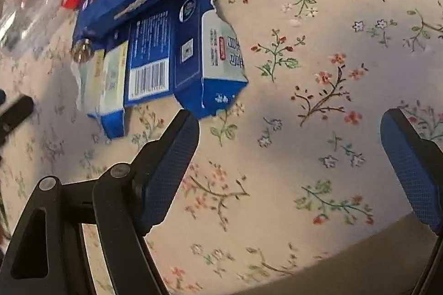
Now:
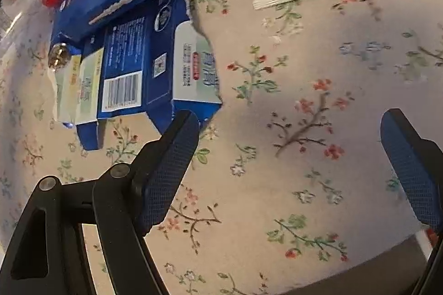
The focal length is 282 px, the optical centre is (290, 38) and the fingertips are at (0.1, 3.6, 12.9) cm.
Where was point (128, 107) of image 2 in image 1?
[155, 92]
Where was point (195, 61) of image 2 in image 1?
[221, 44]
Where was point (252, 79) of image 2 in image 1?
[274, 58]
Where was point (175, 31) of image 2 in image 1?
[201, 18]
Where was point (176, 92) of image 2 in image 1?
[205, 71]
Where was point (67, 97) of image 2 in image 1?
[91, 90]
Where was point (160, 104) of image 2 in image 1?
[189, 84]
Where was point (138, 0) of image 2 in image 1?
out of view
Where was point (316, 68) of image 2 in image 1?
[332, 45]
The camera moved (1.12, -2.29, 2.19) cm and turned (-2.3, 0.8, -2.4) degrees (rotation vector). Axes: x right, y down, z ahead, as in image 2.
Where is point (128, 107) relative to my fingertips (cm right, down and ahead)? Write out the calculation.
Same point in image 1: (155, 92)
Lens distortion: too large to triangulate
Estimated depth ~ 19.2 cm
Right of the camera ~ -12.8 cm
Down from the camera ~ 5.5 cm
From the fingertips = (right, down, depth) - fingertips = (-12.8, 5.5, 19.2) - (0.1, 3.6, 12.9) = (-12.9, 1.9, 6.3) cm
Would the fingertips close on that exact spot? no
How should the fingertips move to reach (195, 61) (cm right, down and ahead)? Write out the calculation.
Same point in image 1: (221, 44)
Lens distortion: small
Without the rotation = (221, 44) rotated by (2.3, -0.8, 2.4) degrees = (217, 30)
Parallax in y = 30 - 61 = -31 px
Pixels from centre = 30 - 38 = -8 px
Depth = (focal length * move down - pixels from centre * move ahead) / parallax = (282 * (-2.29) - (-8) * 2.19) / (-31) = (-645.78 - (-17.52)) / (-31) = -628.26 / (-31) = 20.3 cm
Right of the camera ~ -7.1 cm
Down from the camera ~ 1.7 cm
From the fingertips = (right, down, depth) - fingertips = (-7.1, 1.7, 20.3) - (0.1, 3.6, 12.9) = (-7.2, -1.9, 7.4) cm
Would the fingertips close on that exact spot? no
